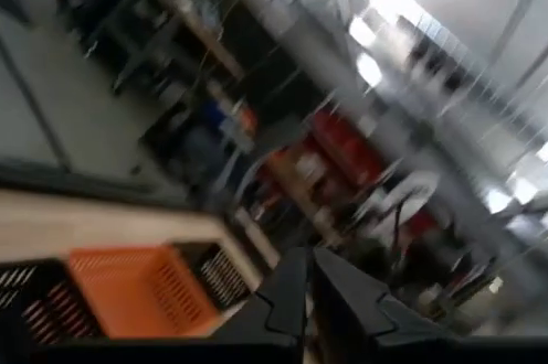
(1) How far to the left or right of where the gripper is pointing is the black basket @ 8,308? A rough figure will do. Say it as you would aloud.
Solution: Left nine inches.
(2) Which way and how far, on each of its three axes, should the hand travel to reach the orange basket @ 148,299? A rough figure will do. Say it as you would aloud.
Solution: Left seven inches, then down eight inches, then forward ten inches.
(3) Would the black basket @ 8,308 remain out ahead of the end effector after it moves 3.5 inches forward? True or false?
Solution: True.
